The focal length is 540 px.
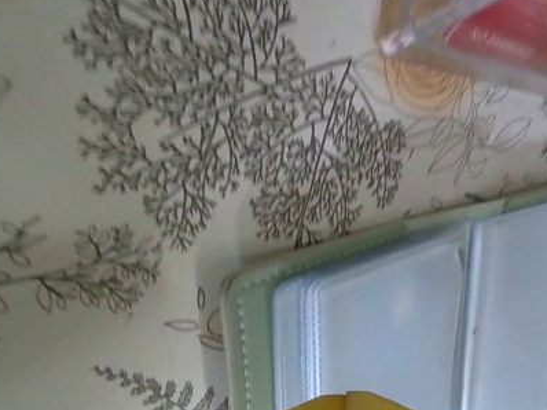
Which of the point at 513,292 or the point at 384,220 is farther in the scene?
the point at 513,292

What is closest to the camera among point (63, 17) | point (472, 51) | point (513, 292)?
point (63, 17)

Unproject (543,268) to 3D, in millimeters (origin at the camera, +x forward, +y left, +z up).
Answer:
(181, -96, -23)

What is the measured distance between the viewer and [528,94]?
167mm

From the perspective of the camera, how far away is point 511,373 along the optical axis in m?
0.183

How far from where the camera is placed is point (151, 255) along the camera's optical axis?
0.111 meters

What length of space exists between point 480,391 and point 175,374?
0.356ft

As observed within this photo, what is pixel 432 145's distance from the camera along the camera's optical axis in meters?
0.148

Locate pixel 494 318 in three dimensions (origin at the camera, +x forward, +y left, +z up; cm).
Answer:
(16.8, -7.3, -3.7)

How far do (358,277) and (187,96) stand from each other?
5.7cm

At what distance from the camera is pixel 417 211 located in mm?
152

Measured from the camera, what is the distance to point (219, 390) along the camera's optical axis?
0.127 metres

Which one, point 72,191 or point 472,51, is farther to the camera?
point 472,51

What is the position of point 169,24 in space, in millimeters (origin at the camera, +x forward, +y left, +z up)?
(104, 19, 34)

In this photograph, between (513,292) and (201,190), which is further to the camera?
(513,292)

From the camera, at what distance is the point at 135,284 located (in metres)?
0.110

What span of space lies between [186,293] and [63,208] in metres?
0.031

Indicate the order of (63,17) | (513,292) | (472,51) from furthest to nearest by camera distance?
1. (513,292)
2. (472,51)
3. (63,17)

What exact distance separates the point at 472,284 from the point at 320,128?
7.2 cm

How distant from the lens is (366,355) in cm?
13.5

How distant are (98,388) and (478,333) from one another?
0.375ft

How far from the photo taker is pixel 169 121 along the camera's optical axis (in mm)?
108

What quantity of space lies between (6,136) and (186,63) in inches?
1.34
